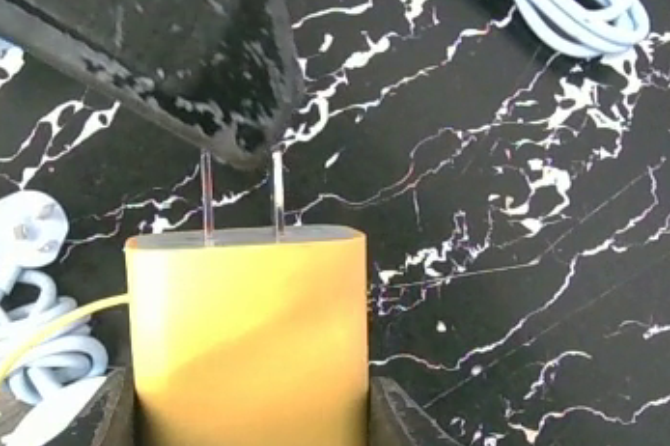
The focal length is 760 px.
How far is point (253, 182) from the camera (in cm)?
38.9
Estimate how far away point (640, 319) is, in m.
0.378
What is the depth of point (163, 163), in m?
0.391
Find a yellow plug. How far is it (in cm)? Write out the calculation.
Pixel: (250, 321)
Edges: (133, 362), (365, 349)
Apparent span = √((365 − 133)² + (362 − 349)²) = 232 px
Physical span ≈ 3.9 cm
Distance from the camera = focal length × physical span / apparent span = 760 × 3.9 / 232 = 12.8 cm
